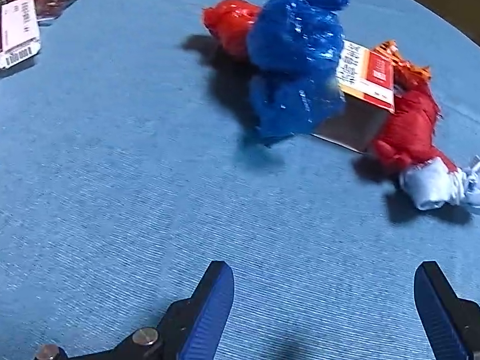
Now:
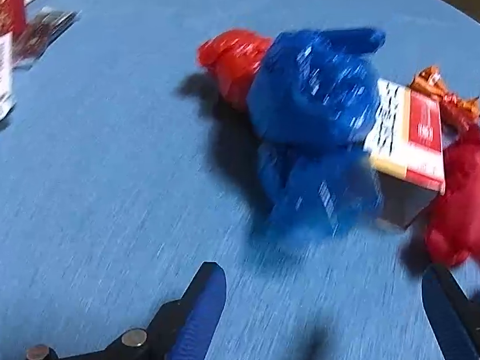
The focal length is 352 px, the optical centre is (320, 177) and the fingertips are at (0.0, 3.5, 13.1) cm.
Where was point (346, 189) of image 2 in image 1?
[319, 97]
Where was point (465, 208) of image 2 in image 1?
[408, 127]
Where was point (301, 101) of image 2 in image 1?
[286, 38]
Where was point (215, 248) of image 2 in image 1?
[213, 154]
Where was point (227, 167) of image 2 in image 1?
[223, 99]
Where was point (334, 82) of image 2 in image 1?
[311, 25]
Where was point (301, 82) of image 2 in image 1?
[287, 25]
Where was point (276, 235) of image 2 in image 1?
[263, 146]
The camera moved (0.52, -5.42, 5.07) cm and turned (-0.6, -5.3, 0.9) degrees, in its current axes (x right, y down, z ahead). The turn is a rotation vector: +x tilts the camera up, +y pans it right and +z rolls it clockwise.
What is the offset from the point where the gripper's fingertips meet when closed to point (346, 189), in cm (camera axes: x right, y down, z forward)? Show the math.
In image 1: (319, 97)
Lens distortion: small
Without the rotation = (319, 97) rotated by (0.6, 5.3, -0.9) degrees = (350, 93)
Disparity in y = 93 - 189 = -96 px
Pixels from centre = 93 - 177 = -84 px
Depth = (focal length · move down - pixels from centre · move ahead) / disparity = (352 · (-5.42) - (-84) · 5.07) / (-96) = (-1907.84 - (-425.88)) / (-96) = -1481.96 / (-96) = 15.4 cm
Right of the camera = (x - centre x) · depth / focal length = (346 - 320) · 15.4 / 352 = 1.1 cm
Down from the camera = (y - centre y) · depth / focal length = (189 - 177) · 15.4 / 352 = 0.5 cm
From the fingertips = (right, down, depth) - fingertips = (1.1, 0.5, 15.4) - (0.0, 3.5, 13.1) = (1.1, -3.0, 2.3) cm
Between the fingers? no
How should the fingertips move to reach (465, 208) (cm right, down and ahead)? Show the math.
In image 1: (408, 127)
Lens distortion: small
Without the rotation = (408, 127) rotated by (0.6, 5.3, -0.9) degrees = (443, 120)
Disparity in y = 120 - 208 = -88 px
Pixels from centre = 120 - 177 = -57 px
Depth = (focal length · move down - pixels from centre · move ahead) / disparity = (352 · (-5.42) - (-57) · 5.07) / (-88) = (-1907.84 - (-288.99)) / (-88) = -1618.85 / (-88) = 18.4 cm
Right of the camera ≈ 8.1 cm
Down from the camera ≈ 1.7 cm
From the fingertips = (right, down, depth) - fingertips = (8.1, 1.7, 18.4) - (0.0, 3.5, 13.1) = (8.1, -1.8, 5.3) cm
Between the fingers? no
